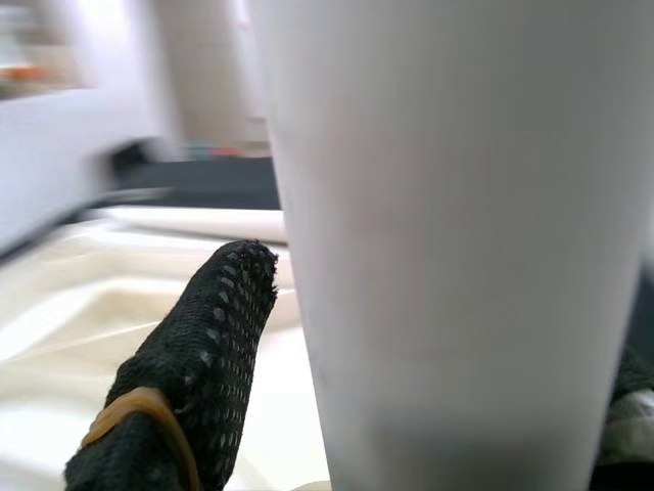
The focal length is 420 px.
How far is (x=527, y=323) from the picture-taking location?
0.059m

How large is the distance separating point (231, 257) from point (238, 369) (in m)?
0.025

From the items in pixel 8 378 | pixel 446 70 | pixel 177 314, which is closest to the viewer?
pixel 446 70

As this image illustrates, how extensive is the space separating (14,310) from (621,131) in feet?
1.526

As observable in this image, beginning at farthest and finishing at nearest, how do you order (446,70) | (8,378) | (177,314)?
(8,378)
(177,314)
(446,70)

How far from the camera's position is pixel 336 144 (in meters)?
0.053

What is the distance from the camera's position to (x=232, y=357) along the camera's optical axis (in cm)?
6.7

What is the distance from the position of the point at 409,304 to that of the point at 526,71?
0.032m

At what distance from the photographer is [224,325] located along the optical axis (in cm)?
6.8

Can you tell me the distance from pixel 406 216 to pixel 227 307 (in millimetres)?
36

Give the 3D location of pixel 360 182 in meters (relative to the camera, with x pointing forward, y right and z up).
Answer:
(0.053, 0.004, 0.008)

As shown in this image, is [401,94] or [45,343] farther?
[45,343]

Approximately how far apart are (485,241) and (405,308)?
0.015m

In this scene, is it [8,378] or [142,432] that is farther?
[8,378]

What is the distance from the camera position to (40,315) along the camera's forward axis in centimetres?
38.2

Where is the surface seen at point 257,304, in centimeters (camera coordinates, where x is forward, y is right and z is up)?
(8.5, -1.5, -1.3)

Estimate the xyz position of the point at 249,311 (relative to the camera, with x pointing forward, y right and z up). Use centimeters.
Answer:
(8.0, -1.5, -1.3)

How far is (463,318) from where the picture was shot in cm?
5.9

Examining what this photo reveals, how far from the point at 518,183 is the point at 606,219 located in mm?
16

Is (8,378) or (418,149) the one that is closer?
(418,149)

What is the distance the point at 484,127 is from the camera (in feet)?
0.157

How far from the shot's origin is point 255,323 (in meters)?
0.083

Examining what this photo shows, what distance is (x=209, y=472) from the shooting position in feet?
0.198
